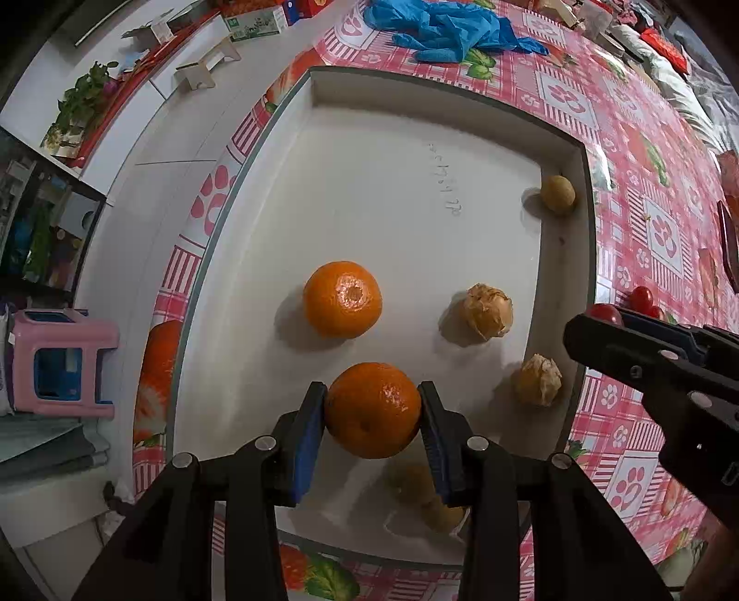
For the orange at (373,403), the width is 1.5 inches.
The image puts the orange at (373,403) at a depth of 3.9 inches.
